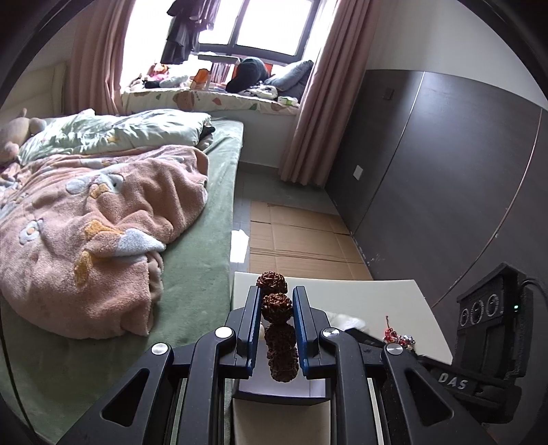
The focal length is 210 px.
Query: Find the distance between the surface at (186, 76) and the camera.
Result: 1550 millimeters
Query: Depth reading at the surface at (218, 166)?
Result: 668 millimeters
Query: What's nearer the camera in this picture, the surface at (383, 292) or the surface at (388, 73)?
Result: the surface at (383, 292)
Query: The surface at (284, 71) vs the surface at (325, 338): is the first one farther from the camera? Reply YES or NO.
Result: YES
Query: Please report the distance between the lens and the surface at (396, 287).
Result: 415 millimeters
